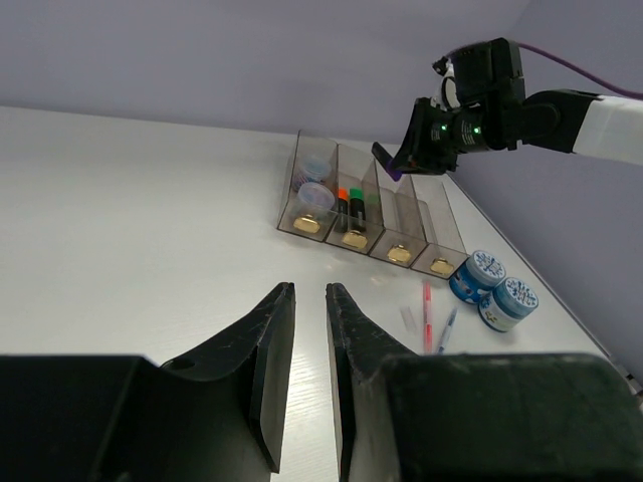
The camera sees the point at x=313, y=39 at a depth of 71.5 centimeters.
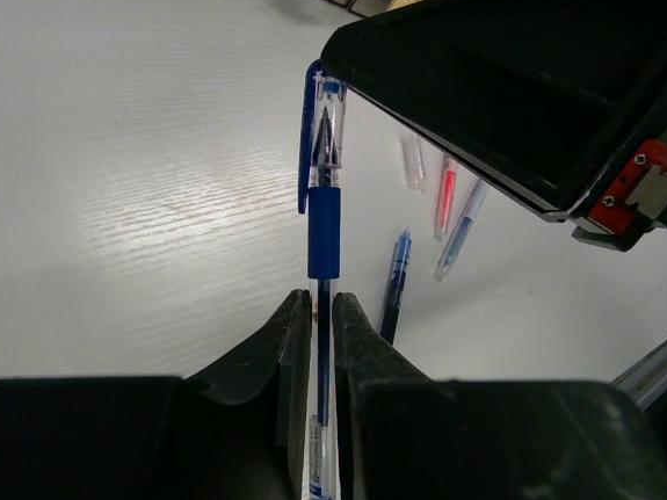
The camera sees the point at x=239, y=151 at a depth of 28.3 centimeters.
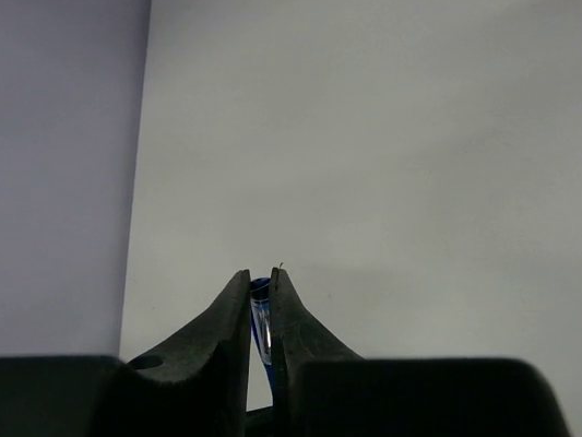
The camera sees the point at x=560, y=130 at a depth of 23.3 centimeters.
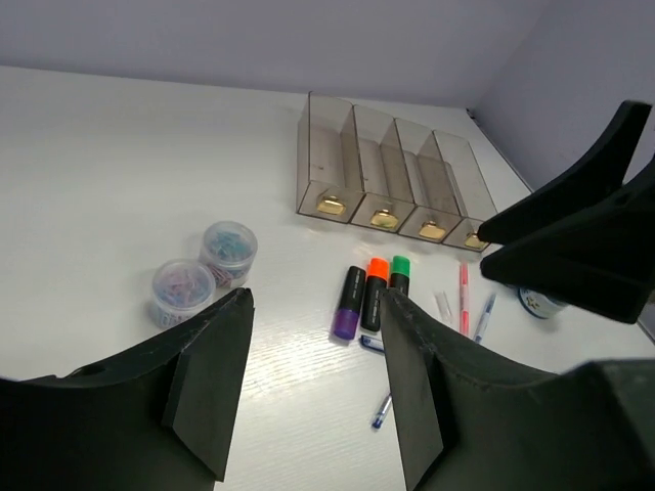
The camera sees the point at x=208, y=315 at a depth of 11.0 centimeters.
